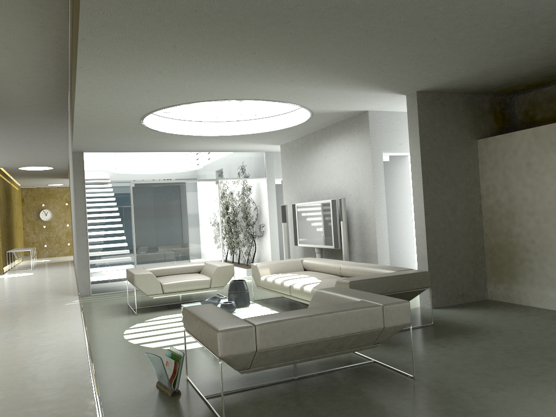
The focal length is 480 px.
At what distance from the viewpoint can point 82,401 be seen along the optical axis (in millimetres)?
3492

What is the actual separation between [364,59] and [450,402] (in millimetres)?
3091

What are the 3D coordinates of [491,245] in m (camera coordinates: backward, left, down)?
(-6.22, -2.76, 0.47)

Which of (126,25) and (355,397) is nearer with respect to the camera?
(355,397)

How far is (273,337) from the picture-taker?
3098 millimetres

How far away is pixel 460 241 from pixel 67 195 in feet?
68.0

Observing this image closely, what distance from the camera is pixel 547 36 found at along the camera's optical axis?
4.26m

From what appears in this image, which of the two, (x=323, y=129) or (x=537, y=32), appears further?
(x=323, y=129)

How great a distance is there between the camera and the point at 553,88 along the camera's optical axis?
614 cm

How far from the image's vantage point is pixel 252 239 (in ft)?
36.2

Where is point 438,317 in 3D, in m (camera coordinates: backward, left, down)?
(-5.43, -1.82, 1.23)

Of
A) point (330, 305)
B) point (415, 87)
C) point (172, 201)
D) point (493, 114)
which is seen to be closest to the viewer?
point (330, 305)

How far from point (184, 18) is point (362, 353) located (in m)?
3.10

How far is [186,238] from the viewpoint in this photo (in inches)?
385

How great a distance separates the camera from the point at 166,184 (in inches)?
380

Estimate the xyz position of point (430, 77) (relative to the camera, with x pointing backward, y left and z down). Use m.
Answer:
(-5.38, -1.71, -1.47)

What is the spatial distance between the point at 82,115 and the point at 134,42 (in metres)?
2.73

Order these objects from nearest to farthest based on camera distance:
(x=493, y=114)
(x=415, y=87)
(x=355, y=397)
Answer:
(x=355, y=397) → (x=415, y=87) → (x=493, y=114)

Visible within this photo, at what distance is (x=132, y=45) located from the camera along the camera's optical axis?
3877 millimetres

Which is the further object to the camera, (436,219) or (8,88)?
(8,88)

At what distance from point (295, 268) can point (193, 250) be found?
3275 millimetres

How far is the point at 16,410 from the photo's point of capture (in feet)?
11.2

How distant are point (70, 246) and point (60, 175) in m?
5.91
